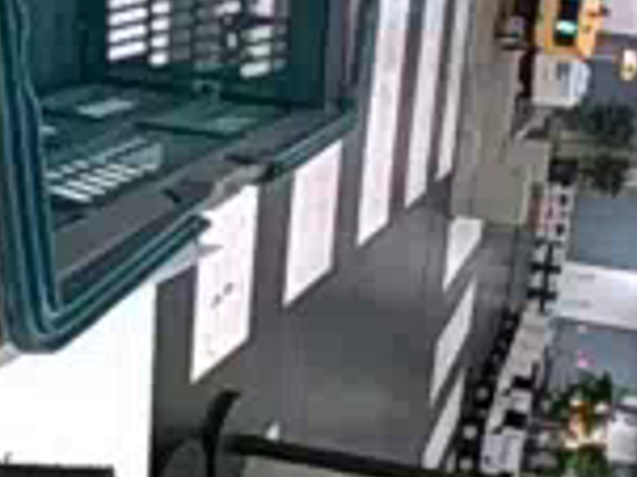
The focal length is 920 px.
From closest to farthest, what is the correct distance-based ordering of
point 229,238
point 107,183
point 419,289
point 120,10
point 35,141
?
point 35,141, point 107,183, point 120,10, point 229,238, point 419,289

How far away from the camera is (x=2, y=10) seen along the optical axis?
214 mm

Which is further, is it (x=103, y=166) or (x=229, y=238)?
(x=229, y=238)

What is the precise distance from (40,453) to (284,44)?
27.4 centimetres

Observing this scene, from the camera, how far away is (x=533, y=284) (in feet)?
38.68

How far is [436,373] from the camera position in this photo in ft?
23.64

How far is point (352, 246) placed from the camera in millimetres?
4143

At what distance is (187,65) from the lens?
1.693ft

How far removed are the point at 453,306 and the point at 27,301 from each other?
736.2 centimetres

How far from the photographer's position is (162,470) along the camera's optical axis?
100.41 inches

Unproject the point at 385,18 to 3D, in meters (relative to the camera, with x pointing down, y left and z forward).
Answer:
(-0.975, -0.308, 4.023)

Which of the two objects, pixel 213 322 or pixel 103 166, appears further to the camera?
pixel 213 322

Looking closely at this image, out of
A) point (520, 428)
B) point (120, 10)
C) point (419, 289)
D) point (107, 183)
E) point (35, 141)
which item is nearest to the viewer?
point (35, 141)

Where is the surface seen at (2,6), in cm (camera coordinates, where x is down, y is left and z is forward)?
(-5.2, 6.9, 21.4)

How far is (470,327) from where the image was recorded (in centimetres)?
892.1

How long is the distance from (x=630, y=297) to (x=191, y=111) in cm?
1137.3

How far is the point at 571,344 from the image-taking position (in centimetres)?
1145.3

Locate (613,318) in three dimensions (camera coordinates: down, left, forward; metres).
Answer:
(1.021, -3.740, 11.220)

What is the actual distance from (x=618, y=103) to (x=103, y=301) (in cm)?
1159.9

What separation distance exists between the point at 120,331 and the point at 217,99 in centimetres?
18.7

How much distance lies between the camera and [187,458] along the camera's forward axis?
8.686 feet

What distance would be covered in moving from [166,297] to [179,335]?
15.9 cm

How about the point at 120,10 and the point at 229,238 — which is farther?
the point at 229,238
